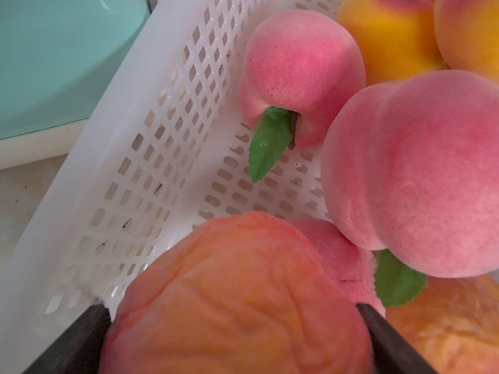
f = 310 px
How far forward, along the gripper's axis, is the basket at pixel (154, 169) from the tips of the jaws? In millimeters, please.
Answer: 58mm.
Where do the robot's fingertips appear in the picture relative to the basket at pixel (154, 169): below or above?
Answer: Below.
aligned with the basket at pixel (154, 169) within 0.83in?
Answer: No.
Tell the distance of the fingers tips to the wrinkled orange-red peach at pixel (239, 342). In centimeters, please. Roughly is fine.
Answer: 3cm.
